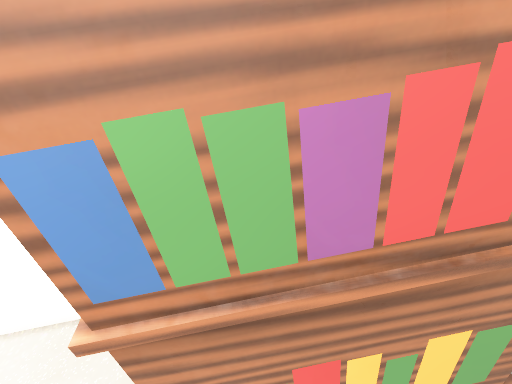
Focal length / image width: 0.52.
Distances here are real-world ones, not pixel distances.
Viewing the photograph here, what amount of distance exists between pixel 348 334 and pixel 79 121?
1.869ft

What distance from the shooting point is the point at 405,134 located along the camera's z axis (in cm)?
32.6

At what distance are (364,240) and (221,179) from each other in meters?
0.238

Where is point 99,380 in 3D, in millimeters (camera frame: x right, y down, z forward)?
(-595, 716, 1033)

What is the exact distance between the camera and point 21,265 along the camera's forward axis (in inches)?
42.70

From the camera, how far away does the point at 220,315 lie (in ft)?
1.400

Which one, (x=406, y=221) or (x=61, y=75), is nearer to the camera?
(x=61, y=75)

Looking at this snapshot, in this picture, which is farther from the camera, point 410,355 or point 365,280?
point 410,355

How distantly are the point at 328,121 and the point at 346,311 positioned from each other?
36.4 cm

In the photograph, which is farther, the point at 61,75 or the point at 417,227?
the point at 417,227

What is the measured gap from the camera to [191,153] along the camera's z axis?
304 millimetres

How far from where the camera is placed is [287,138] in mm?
310

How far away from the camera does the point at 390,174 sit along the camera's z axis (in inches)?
13.91

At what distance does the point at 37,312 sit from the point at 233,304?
1.286 meters

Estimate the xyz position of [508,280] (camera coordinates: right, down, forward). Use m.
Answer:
(0.476, 0.167, 0.512)

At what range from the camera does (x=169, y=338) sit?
18.58 inches

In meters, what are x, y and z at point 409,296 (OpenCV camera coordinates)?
(0.281, 0.191, 0.498)

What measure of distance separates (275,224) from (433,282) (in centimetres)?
30.0

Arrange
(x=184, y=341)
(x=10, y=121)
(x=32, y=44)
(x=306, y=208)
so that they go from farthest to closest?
(x=184, y=341) > (x=306, y=208) > (x=10, y=121) > (x=32, y=44)

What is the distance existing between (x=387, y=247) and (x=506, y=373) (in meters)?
0.703

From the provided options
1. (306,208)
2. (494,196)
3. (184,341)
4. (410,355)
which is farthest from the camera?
(410,355)

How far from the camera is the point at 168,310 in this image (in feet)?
1.425

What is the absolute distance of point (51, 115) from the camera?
26.6 cm
